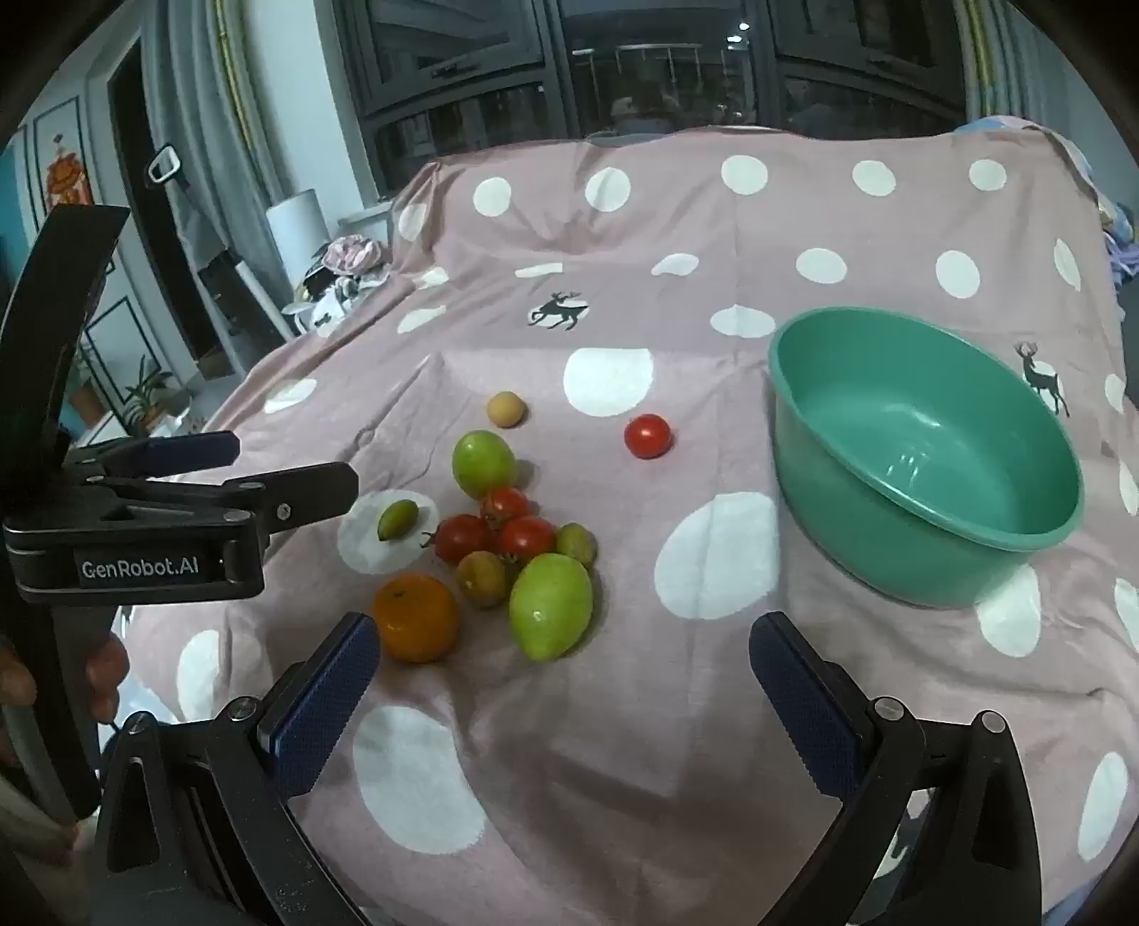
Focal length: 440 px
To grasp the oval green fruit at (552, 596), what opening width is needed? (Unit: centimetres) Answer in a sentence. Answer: Width-wise, the oval green fruit at (552, 596) comes in at 3.5 cm.
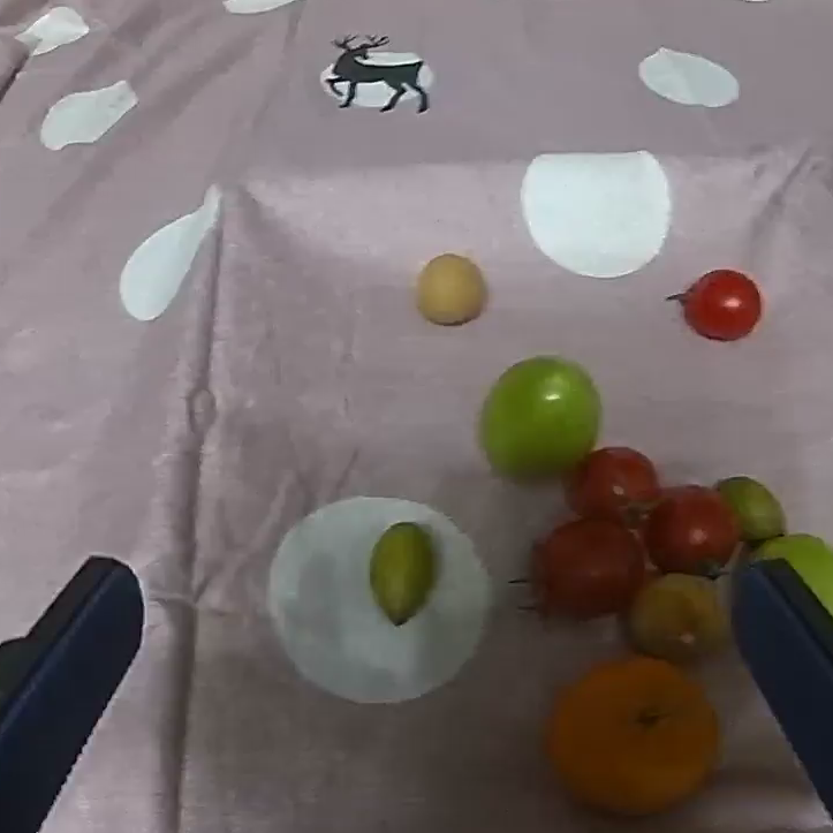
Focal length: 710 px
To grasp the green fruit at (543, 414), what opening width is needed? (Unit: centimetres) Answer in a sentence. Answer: Width-wise, the green fruit at (543, 414) comes in at 3.7 cm.
